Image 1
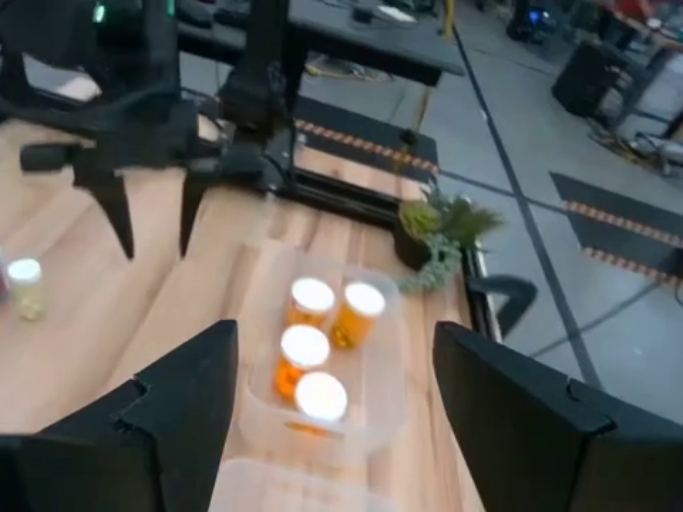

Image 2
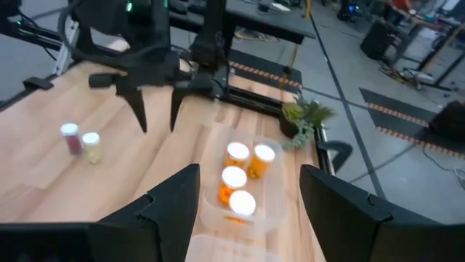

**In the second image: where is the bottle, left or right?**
Left.

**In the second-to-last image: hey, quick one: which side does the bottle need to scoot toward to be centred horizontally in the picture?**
Right.

